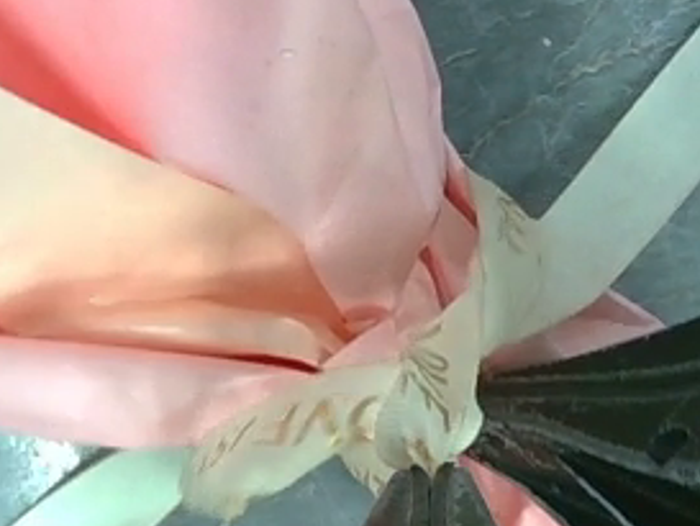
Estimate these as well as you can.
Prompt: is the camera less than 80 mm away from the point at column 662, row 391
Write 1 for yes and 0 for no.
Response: 0

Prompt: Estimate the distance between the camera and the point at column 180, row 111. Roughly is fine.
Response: around 179 mm

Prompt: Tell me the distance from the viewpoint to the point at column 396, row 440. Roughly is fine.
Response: around 154 mm

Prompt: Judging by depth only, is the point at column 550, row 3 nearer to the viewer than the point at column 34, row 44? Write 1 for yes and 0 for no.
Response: 0

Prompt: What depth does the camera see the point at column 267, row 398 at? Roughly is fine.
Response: around 188 mm

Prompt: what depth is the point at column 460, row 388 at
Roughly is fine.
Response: around 171 mm

